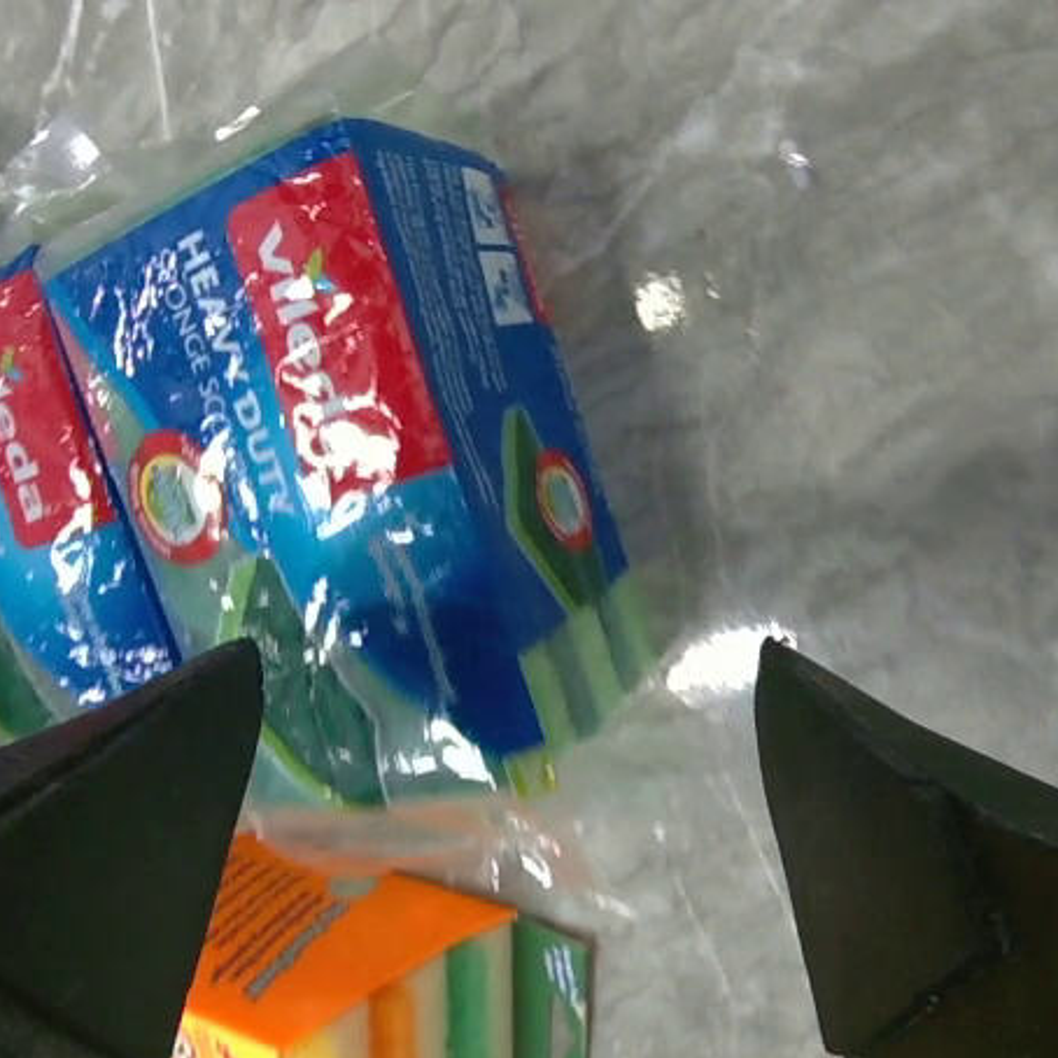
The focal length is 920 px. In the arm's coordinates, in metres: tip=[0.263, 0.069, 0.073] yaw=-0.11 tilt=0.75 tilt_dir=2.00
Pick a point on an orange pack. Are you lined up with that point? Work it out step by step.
Orange pack: pixel (355, 991)
Going straight down, the gripper lands at: (525, 652)
Error right in the image ~ -0.050 m
Error up in the image ~ -0.094 m
Image right, in the arm's axes = (cos(yaw), sin(yaw)) = (cos(-0.11), sin(-0.11)) = (0.994, -0.110)
Image up, in the arm's axes = (-sin(yaw), cos(yaw)) = (0.110, 0.994)
Move = error right * image right + error up * image up = -0.050 * (0.994, -0.110) + (-0.094) * (0.110, 0.994) = (-0.060, -0.088) m
Target = tip + move = (0.263, 0.069) + (-0.060, -0.088) = (0.203, -0.019) m
Length of the move = sqrt((-0.060)**2 + (-0.088)**2) = 0.107 m
Lined up (within 0.02 m)? 0.107 >= 0.02, so no
